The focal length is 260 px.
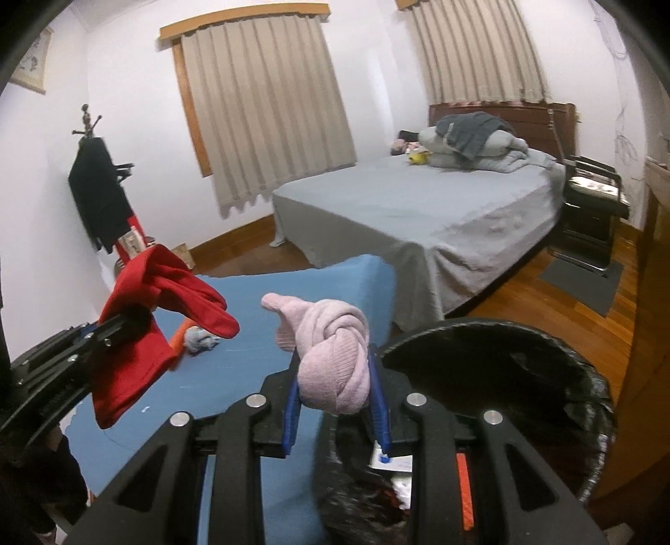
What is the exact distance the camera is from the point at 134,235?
1392mm

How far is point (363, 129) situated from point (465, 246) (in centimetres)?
260.2

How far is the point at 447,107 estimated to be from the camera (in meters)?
2.202

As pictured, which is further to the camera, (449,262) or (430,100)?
(430,100)

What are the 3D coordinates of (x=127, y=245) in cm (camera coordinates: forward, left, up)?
(133.0, 143.2, 27.8)

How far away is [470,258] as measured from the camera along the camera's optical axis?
0.842 m

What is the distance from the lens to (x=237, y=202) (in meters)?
2.419

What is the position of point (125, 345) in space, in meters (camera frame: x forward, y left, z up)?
(0.117, 0.130, -0.037)

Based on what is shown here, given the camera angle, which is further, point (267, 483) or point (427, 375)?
point (427, 375)

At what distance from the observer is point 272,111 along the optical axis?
2.108m

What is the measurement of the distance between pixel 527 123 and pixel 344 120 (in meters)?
1.970

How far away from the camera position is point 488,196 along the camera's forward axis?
94.2 centimetres

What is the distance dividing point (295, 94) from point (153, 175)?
5.393 ft

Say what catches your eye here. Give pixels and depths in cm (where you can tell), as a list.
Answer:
- knotted pink sock [332,356]: 9.8 cm
- black bin [502,335]: 30.3 cm
- coat stand [100,201]

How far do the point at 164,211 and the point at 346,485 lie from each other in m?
2.707

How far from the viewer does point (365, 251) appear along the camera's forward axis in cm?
104.1

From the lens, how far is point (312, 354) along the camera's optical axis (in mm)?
99

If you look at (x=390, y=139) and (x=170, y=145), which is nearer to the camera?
(x=170, y=145)
